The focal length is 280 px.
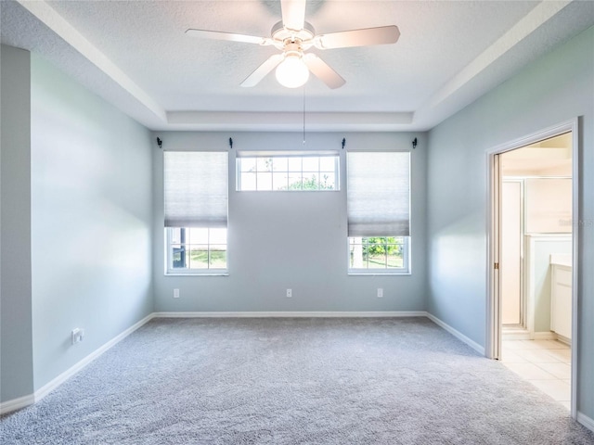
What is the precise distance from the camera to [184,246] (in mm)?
4051

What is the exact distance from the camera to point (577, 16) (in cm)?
169

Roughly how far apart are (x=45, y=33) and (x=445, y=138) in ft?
12.8

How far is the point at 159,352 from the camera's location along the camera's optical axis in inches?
113

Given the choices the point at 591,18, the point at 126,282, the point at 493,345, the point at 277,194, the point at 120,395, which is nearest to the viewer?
the point at 591,18

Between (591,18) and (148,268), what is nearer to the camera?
(591,18)

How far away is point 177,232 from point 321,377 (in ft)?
9.19

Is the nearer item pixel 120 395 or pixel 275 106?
pixel 120 395

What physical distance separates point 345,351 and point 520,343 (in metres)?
2.01

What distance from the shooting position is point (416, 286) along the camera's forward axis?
397 centimetres

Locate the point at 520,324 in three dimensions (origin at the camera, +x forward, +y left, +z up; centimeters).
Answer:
(333, -264, -120)

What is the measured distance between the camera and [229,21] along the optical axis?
75.9 inches

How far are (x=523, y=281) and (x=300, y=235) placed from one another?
108 inches

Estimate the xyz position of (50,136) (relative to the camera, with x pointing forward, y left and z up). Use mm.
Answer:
(2252, 1974, 688)

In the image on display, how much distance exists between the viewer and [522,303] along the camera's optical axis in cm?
331

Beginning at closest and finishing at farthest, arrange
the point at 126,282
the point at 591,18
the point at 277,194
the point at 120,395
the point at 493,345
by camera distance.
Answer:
the point at 591,18, the point at 120,395, the point at 493,345, the point at 126,282, the point at 277,194

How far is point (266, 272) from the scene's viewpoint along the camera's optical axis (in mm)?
3932

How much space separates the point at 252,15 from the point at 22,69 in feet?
5.62

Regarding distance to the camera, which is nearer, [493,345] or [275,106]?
[493,345]

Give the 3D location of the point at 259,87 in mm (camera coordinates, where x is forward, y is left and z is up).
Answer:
(2910, 389, 1398)

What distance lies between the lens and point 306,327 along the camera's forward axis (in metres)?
3.52

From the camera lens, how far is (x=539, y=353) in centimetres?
291

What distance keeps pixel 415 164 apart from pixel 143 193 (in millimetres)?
3705
